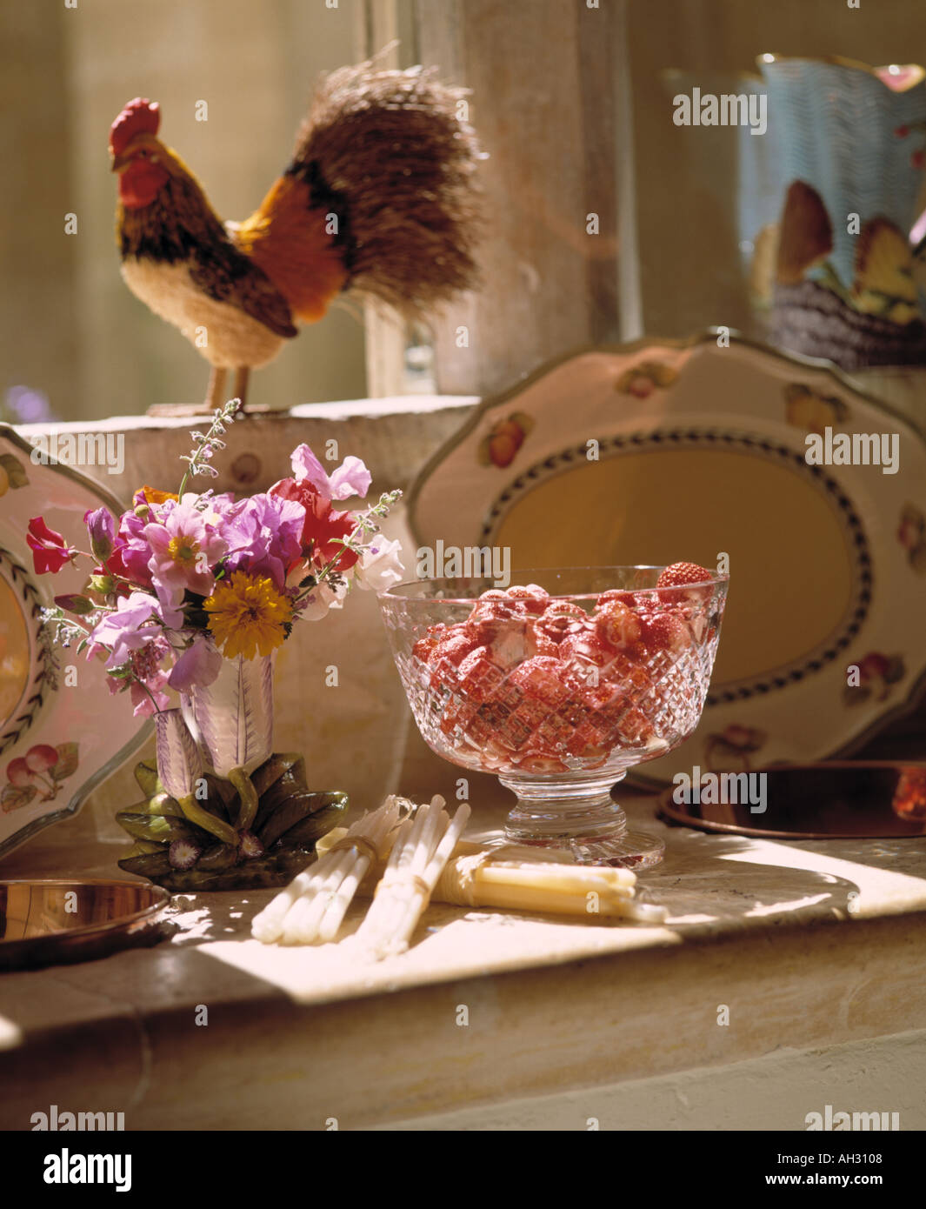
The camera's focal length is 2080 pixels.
length of the glass bowl pedestal foot seen at (578,820): 106 mm
more distant of the rooster ornament seen at (309,220) / the bouquet of flowers seen at (219,647): the rooster ornament
width of the ceramic leaf vase holder seen at (225,793) in scene: 131 mm
the bouquet of flowers seen at (219,647)_width: 200 mm
straight-line distance the glass bowl pedestal foot seen at (578,820) to the rooster ornament seen at (309,220): 442 mm
